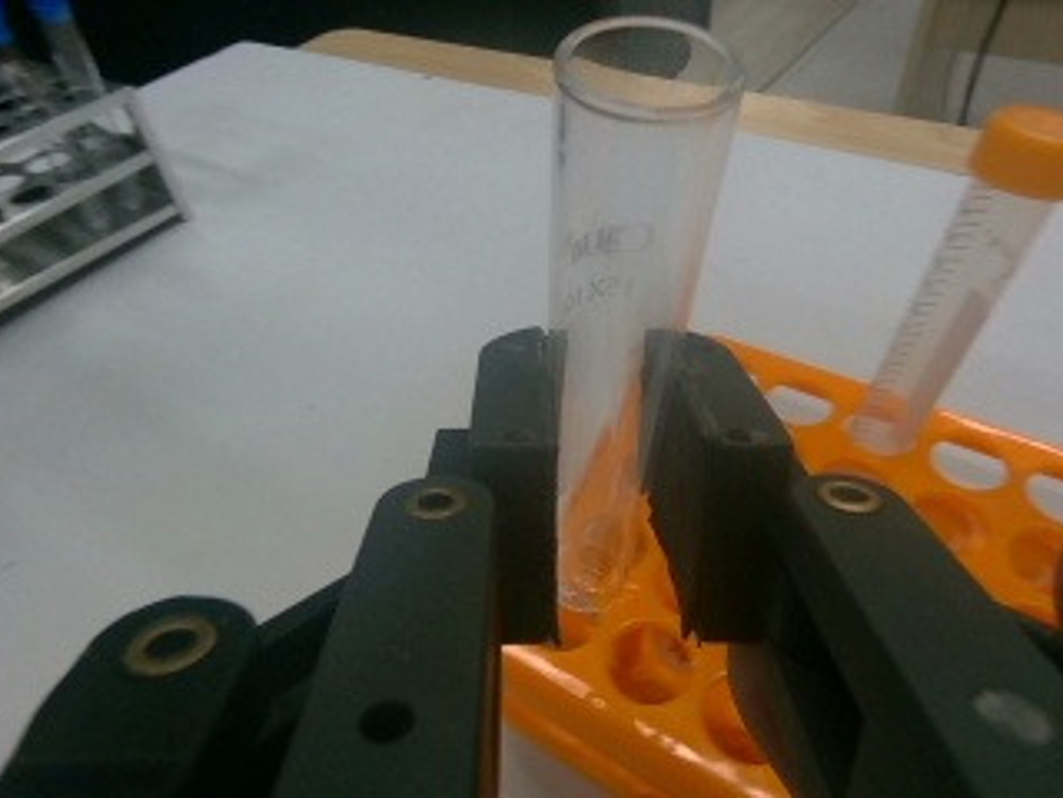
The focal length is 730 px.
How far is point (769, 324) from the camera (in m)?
0.300
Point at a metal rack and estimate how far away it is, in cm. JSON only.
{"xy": [8, 177], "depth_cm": 32.7}
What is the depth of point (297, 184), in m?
0.416
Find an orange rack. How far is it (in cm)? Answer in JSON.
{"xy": [619, 699], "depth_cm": 14.8}
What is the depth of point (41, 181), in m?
0.337
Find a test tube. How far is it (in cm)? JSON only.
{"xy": [1038, 147], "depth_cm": 13.3}
